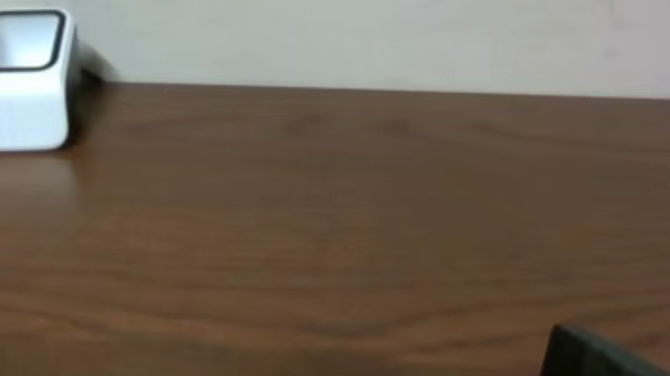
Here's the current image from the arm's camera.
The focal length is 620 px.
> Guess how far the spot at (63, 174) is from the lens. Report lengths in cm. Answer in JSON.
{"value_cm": 44.2}
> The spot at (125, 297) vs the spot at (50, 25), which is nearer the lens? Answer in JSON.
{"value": "spot at (125, 297)"}
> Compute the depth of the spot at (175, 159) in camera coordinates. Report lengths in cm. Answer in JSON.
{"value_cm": 47.6}
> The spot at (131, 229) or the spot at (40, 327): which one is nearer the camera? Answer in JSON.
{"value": "spot at (40, 327)"}
